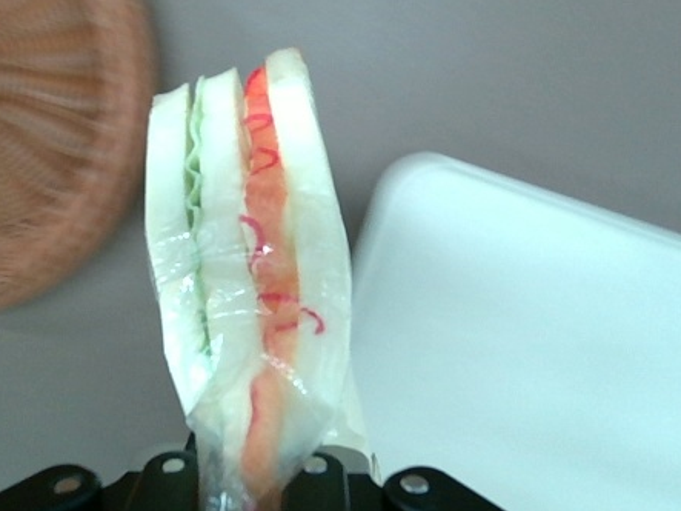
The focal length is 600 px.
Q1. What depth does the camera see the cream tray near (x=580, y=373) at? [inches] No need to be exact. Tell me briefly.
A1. The z-distance from the camera to the cream tray near (x=580, y=373) is 17 inches.

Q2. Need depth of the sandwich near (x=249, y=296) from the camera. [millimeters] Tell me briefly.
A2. The depth of the sandwich near (x=249, y=296) is 131 millimeters.

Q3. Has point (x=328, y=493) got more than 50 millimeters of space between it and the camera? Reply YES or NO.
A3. YES

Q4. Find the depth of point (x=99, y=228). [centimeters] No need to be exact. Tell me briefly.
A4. Seen from the camera, point (x=99, y=228) lies at a depth of 34 centimeters.

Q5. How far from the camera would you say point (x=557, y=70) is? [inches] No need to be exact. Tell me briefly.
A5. In this image, the depth of point (x=557, y=70) is roughly 15 inches.

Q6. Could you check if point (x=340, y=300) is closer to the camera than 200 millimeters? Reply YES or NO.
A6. YES

